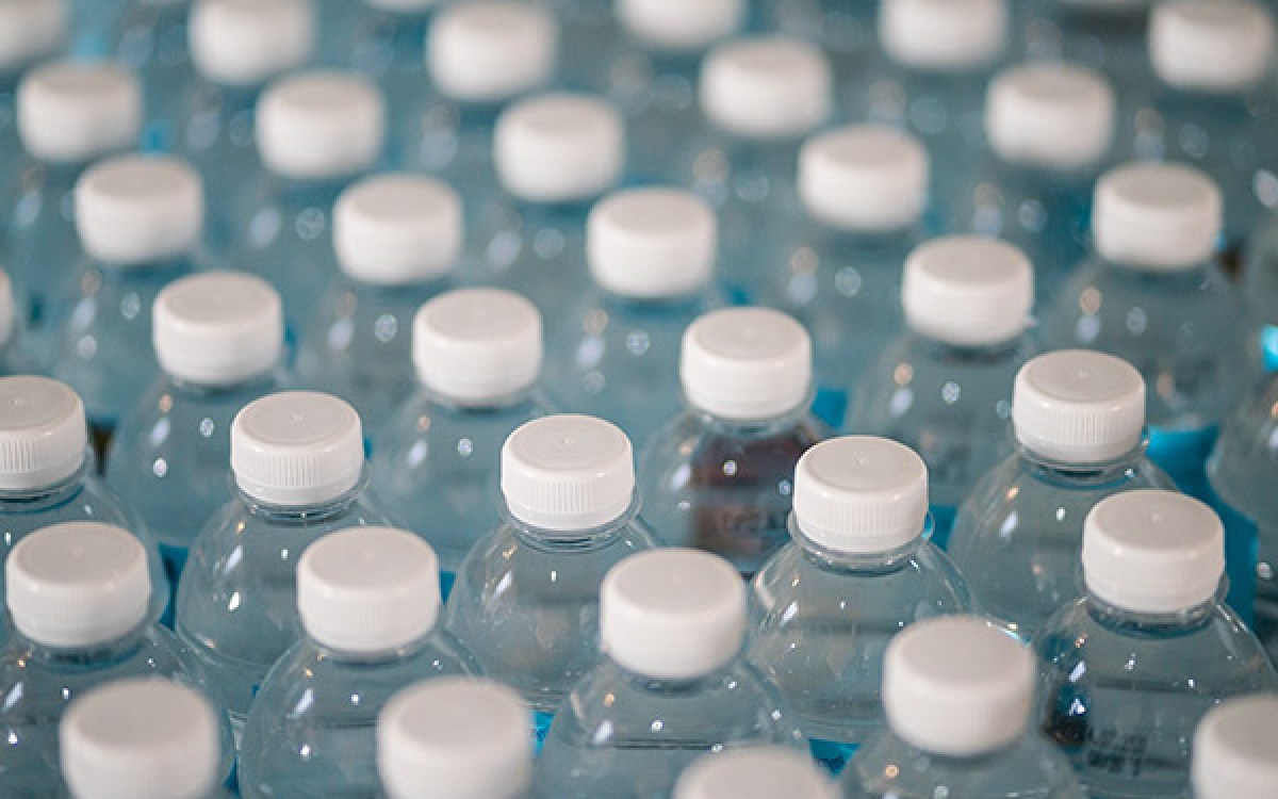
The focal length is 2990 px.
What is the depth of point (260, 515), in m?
0.689
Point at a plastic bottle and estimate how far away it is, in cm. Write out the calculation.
Position in the image: (268, 537)
Endpoints: (210, 692), (325, 394)
Apparent size = √((325 - 210)² + (692 - 394)²) = 319 px
Real size ≈ 7.4 cm
Depth = focal length × real size / apparent size = 2990 × 7.4 / 319 = 69.4 cm
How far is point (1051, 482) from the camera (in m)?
0.693
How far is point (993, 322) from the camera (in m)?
0.733
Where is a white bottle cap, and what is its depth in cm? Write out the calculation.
Position in the image: (957, 686)
Endpoints: (883, 671), (1031, 701)
Apparent size = √((1031 - 883)² + (701 - 671)²) = 151 px
Real size ≈ 3.0 cm
Depth = focal length × real size / apparent size = 2990 × 3.0 / 151 = 59.4 cm
